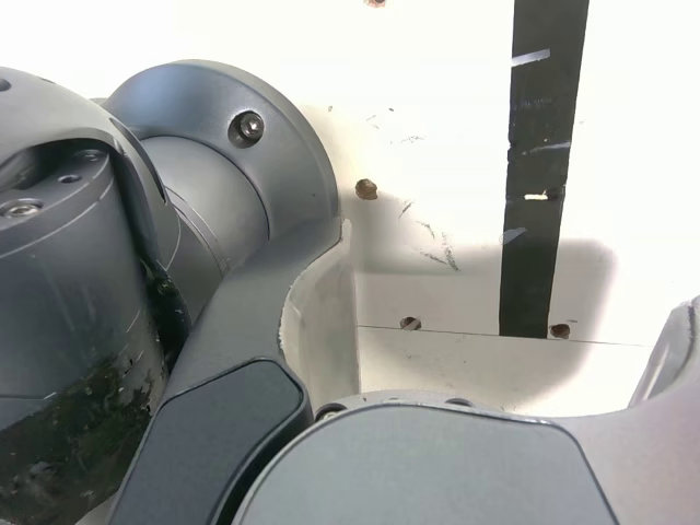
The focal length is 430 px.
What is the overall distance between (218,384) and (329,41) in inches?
4.79

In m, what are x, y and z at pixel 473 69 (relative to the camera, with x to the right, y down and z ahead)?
(0.041, -0.063, 0.139)

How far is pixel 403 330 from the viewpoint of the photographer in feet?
0.69

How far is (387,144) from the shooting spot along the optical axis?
0.16 meters

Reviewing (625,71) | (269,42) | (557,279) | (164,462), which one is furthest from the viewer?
(557,279)

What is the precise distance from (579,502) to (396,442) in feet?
0.07

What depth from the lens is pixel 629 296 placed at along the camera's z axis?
16.9 centimetres

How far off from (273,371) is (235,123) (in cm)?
10.9

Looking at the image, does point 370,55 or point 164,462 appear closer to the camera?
point 164,462

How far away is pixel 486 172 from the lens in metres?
0.16

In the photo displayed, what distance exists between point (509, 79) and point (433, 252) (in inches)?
2.82

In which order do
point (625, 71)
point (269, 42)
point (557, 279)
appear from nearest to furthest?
1. point (625, 71)
2. point (269, 42)
3. point (557, 279)

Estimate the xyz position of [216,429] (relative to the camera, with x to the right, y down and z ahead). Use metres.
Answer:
(-0.020, 0.025, 0.065)

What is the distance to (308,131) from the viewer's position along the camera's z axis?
15.9 cm

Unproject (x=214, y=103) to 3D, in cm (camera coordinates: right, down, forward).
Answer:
(-4.7, -5.6, 15.0)

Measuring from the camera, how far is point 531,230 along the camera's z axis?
16.4 centimetres

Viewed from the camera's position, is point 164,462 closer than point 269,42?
Yes

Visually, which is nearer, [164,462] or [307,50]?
[164,462]

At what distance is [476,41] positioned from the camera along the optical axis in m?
0.13

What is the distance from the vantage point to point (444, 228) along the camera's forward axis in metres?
0.17

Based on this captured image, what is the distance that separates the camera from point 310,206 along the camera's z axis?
165mm

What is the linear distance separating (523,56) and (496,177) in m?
0.04

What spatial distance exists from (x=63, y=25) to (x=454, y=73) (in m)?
0.15
